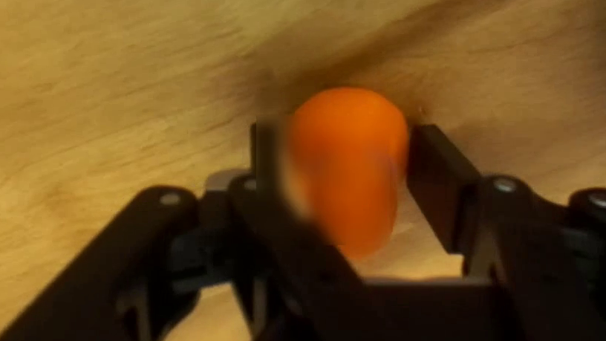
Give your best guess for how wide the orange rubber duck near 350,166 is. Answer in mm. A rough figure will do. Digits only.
34
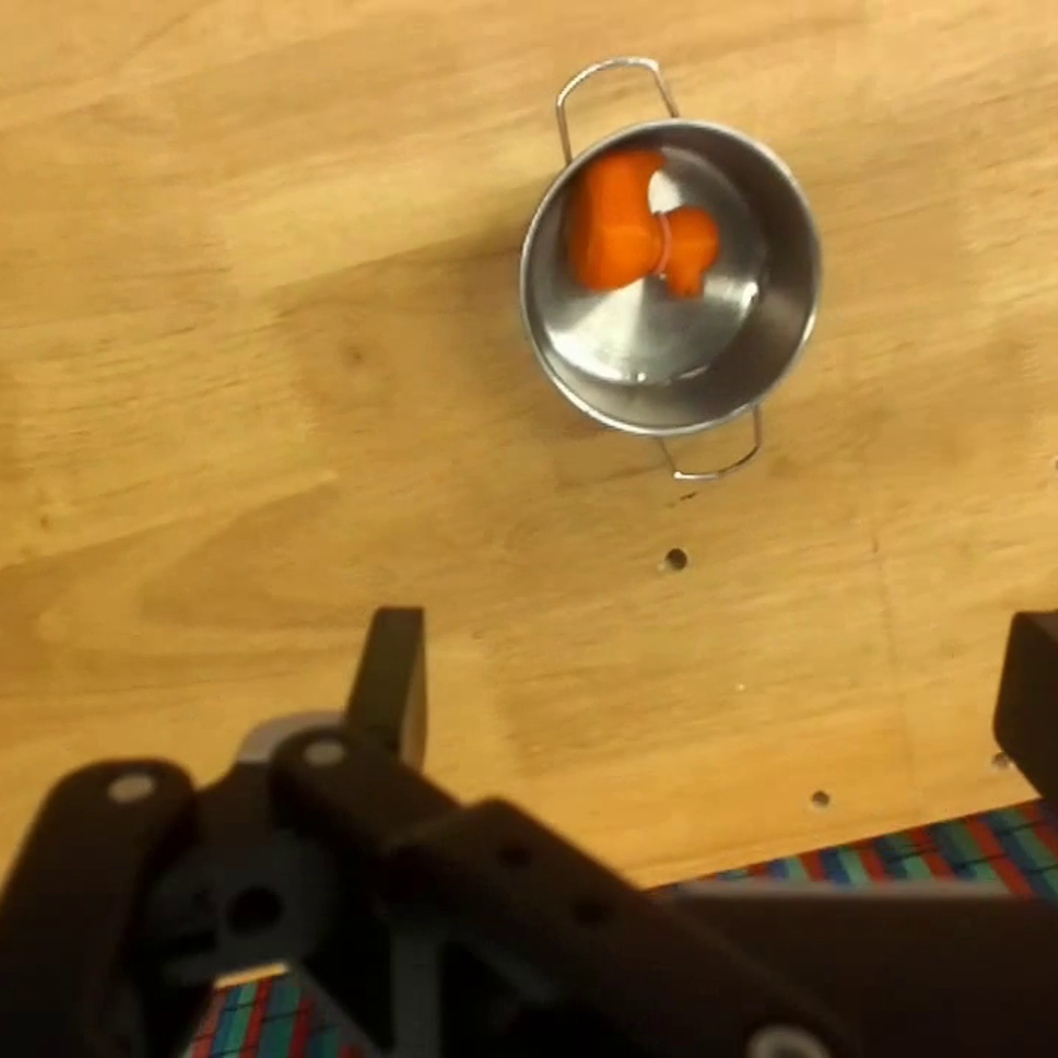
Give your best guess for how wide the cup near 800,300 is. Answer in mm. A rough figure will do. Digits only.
104
